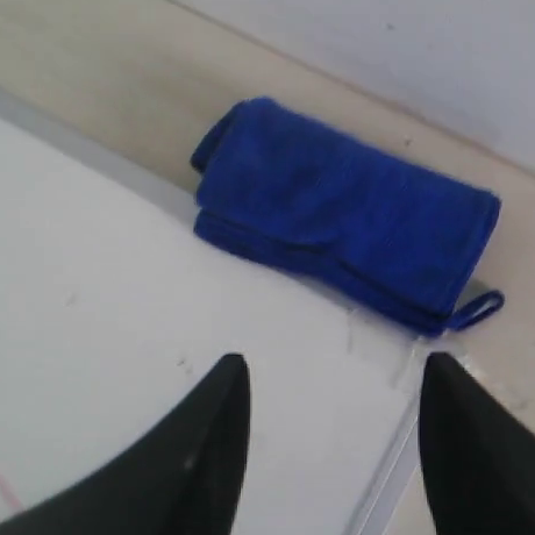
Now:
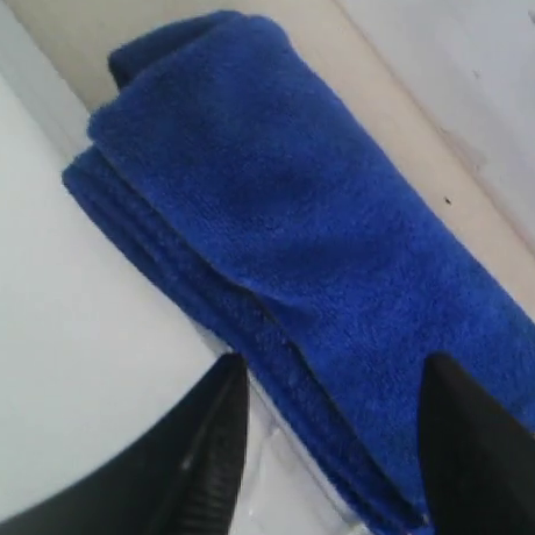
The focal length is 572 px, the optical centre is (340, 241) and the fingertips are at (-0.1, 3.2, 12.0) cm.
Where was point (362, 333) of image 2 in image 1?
[370, 235]
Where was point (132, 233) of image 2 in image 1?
[237, 242]
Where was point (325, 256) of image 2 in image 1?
[336, 205]
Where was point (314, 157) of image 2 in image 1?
[309, 158]
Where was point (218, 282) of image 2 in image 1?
[288, 247]
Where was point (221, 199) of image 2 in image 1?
[271, 203]
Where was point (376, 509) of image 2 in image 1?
[421, 323]
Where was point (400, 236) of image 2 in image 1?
[369, 176]
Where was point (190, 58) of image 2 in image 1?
[228, 141]
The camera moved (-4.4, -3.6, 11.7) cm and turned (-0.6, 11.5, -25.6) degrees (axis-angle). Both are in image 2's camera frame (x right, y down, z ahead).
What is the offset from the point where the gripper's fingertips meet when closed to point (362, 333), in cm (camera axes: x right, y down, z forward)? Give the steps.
In image 1: (370, 235)
Lens distortion: small
Without the rotation = (370, 235) rotated by (0.6, -11.5, 25.6) degrees = (259, 217)
Shift in y = 217 - 333 = -116 px
Pixels from centre = 217 - 241 = -24 px
Depth = (focal length · move down - pixels from centre · move ahead) / shift = (572 · (-3.6) - (-24) · 11.7) / (-116) = (-2059.2 - (-280.8)) / (-116) = -1778.4 / (-116) = 15.3 cm
Right of the camera = (x - centre x) · depth / focal length = (362 - 340) · 15.3 / 572 = 0.6 cm
Down from the camera = (y - centre y) · depth / focal length = (333 - 241) · 15.3 / 572 = 2.5 cm
From the fingertips = (right, down, depth) - fingertips = (0.6, 2.5, 15.3) - (-0.1, 3.2, 12.0) = (0.7, -0.7, 3.3) cm
Between the fingers? no
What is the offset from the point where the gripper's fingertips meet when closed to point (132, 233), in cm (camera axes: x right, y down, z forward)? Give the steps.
In image 1: (237, 242)
Lens distortion: small
Without the rotation = (237, 242) rotated by (0.6, -11.5, 25.6) degrees = (128, 163)
Shift in y = 163 - 233 = -70 px
Pixels from centre = 163 - 241 = -78 px
Depth = (focal length · move down - pixels from centre · move ahead) / shift = (572 · (-3.6) - (-78) · 11.7) / (-70) = (-2059.2 - (-912.6)) / (-70) = -1146.6 / (-70) = 16.4 cm
Right of the camera = (x - centre x) · depth / focal length = (132 - 340) · 16.4 / 572 = -6.0 cm
Down from the camera = (y - centre y) · depth / focal length = (233 - 241) · 16.4 / 572 = -0.2 cm
From the fingertips = (right, down, depth) - fingertips = (-6.0, -0.2, 16.4) - (-0.1, 3.2, 12.0) = (-5.9, -3.4, 4.4) cm
Between the fingers? no
